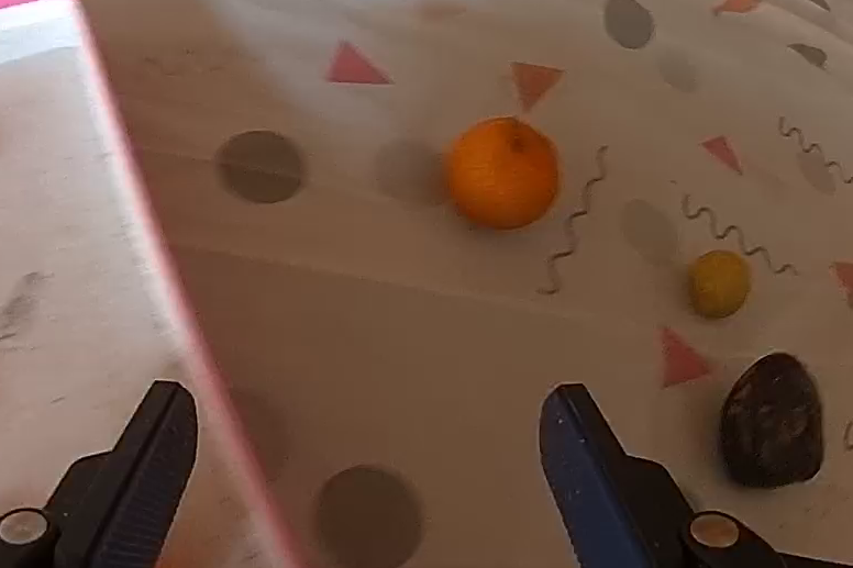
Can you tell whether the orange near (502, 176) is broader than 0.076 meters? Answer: no
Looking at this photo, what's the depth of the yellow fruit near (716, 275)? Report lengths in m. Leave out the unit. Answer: 0.232
